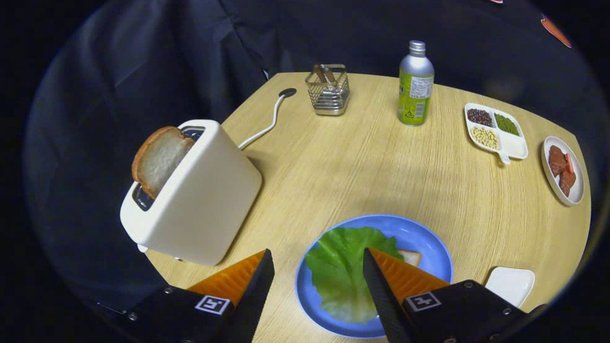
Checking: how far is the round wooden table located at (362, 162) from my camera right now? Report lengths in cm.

Roughly 35.4 cm

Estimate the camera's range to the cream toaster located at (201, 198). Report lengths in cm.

Roughly 24.4 cm

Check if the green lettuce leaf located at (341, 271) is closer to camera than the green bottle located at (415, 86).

Yes

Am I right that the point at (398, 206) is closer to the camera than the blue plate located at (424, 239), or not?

No

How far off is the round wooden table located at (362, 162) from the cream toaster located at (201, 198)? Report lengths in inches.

Roughly 10.7 in

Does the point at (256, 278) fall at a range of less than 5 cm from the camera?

No

